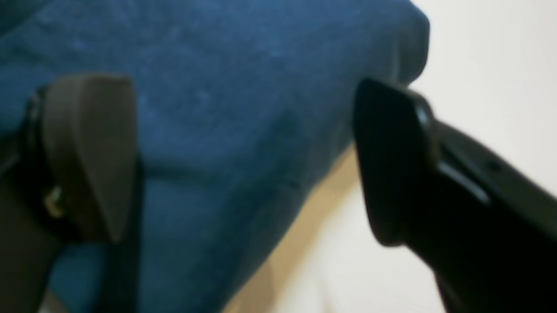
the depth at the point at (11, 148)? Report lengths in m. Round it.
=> 0.07 m.
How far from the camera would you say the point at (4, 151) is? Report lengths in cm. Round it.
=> Estimated at 7 cm.
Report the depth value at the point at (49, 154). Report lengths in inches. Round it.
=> Close to 3 in.
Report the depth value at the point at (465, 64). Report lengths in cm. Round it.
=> I'd say 20 cm.
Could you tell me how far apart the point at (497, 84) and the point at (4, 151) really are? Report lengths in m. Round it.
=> It comes to 0.21 m.
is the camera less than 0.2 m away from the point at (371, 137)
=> Yes.
